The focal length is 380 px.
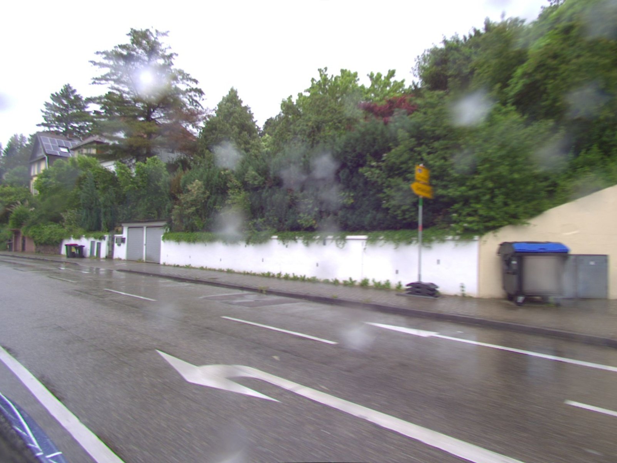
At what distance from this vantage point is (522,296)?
28.1 ft

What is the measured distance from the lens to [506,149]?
8975mm

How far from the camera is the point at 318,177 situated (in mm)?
14307

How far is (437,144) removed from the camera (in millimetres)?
10515

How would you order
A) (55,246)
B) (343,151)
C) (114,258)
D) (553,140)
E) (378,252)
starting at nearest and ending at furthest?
1. (553,140)
2. (378,252)
3. (343,151)
4. (114,258)
5. (55,246)

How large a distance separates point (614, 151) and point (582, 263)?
352cm

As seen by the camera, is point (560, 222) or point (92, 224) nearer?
point (560, 222)

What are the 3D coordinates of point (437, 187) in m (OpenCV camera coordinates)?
(3.59, -1.18, 10.54)

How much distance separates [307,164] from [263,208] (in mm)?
3292

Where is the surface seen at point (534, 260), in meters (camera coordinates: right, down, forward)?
(5.11, 0.64, 8.46)

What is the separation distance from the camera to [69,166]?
131 feet

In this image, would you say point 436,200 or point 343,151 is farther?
point 343,151

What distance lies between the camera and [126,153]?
38.3m

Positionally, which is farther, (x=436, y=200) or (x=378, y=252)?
(x=378, y=252)

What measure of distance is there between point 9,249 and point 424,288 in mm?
43339

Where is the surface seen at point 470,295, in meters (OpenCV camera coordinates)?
(4.18, 1.61, 9.73)

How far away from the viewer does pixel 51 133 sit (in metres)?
65.5

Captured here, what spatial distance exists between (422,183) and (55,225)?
38561mm

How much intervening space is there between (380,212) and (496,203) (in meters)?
3.72

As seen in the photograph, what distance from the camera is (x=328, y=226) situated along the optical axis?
13.8m

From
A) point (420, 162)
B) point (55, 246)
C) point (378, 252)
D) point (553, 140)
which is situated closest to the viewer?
point (553, 140)

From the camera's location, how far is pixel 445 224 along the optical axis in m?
10.7

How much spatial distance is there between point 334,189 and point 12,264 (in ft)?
55.6
